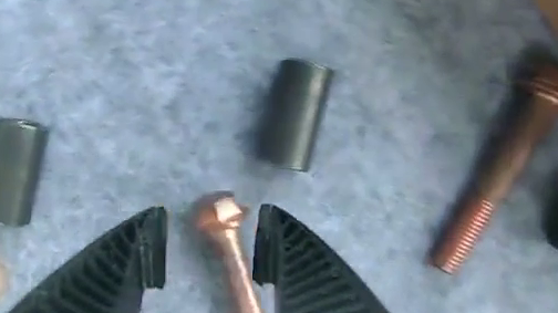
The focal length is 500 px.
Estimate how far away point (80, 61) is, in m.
0.183
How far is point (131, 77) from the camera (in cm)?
18.2
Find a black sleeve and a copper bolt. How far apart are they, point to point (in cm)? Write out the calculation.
Black sleeve: pixel (292, 128), depth ≈ 16.6 cm
Copper bolt: pixel (231, 253), depth ≈ 17.2 cm
Difference across the image ≈ 4.7 cm
Depth difference = 17.2 - 16.6 = 0.6 cm
Distance = sqrt(difference across the image^2 + depth difference^2) = sqrt(4.7^2 + 0.6^2) = 4.7 cm
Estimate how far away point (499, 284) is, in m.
0.171
